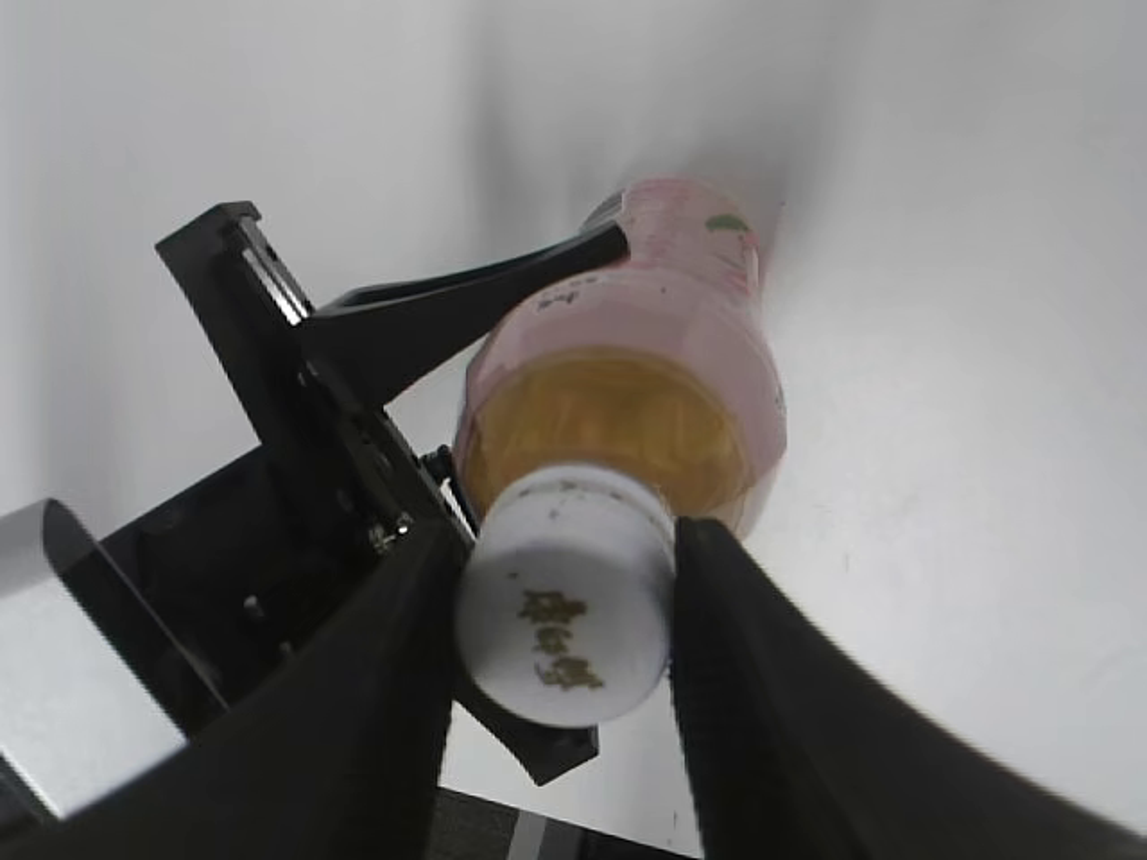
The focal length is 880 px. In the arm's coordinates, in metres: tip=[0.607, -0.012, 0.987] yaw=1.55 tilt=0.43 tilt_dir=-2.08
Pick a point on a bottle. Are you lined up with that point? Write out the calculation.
Bottle: pixel (628, 384)
Going straight down, the gripper lands at: (569, 582)
Error right in the image ≈ 0.000 m
Error up in the image ≈ 0.023 m
Image right, in the arm's axes = (cos(yaw), sin(yaw)) = (cos(1.55), sin(1.55)) = (0.021, 1.000)
Image up, in the arm's axes = (-sin(yaw), cos(yaw)) = (-1.000, 0.021)
Move = error right · image right + error up · image up = 0.000 · (0.021, 1.000) + 0.023 · (-1.000, 0.021) = (-0.023, 0.000) m
New position = tip + move = (0.607, -0.012) + (-0.023, 0.000) = (0.584, -0.012) m
Length of the move = √((-0.023)² + 0.000²) = 0.023 m
Lined up (within 0.02 m)? 0.023 ≥ 0.02, so no
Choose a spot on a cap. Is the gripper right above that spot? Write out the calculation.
Cap: pixel (565, 619)
Going straight down, the gripper lands at: (569, 582)
Error right in the image ≈ 0.004 m
Error up in the image ≈ 0.000 m
Image right, in the arm's axes = (cos(yaw), sin(yaw)) = (cos(1.55), sin(1.55)) = (0.021, 1.000)
Image up, in the arm's axes = (-sin(yaw), cos(yaw)) = (-1.000, 0.021)
Move = error right · image right + error up · image up = 0.004 · (0.021, 1.000) + 0.000 · (-1.000, 0.021) = (0.000, 0.004) m
New position = tip + move = (0.607, -0.012) + (0.000, 0.004) = (0.607, -0.008) m
Length of the move = √(0.000² + 0.004²) = 0.004 m
Lined up (within 0.02 m)? 0.004 < 0.02, so yes
